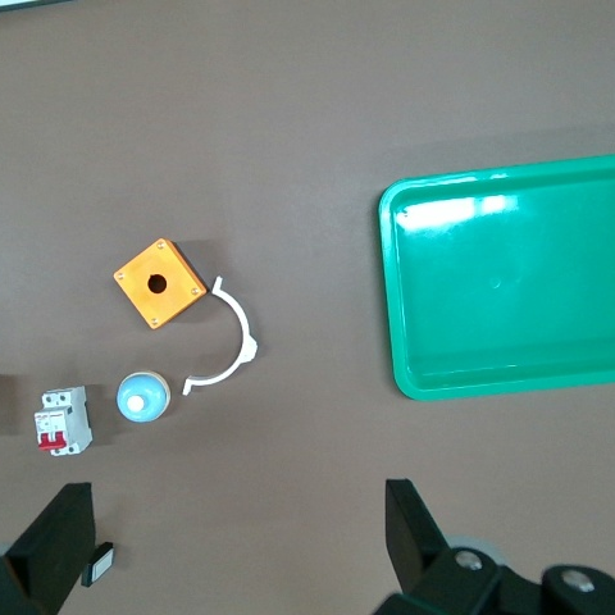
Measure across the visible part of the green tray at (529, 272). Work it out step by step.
Physical span ~ 26.3 cm
Edges: (520, 165), (543, 387)
Span in pixels = sqrt((543 - 520)**2 + (387 - 165)**2) = 223 px
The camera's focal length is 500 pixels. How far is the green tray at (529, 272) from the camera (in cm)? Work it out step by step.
Depth = focal length * physical span / span in pixels = 500 * 26.3 / 223 = 59.0 cm
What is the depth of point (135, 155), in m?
0.611
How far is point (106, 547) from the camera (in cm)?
64.2
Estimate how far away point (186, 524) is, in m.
0.647
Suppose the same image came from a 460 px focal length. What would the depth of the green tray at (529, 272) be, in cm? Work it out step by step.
Depth = focal length * physical span / span in pixels = 460 * 26.3 / 223 = 54.3 cm
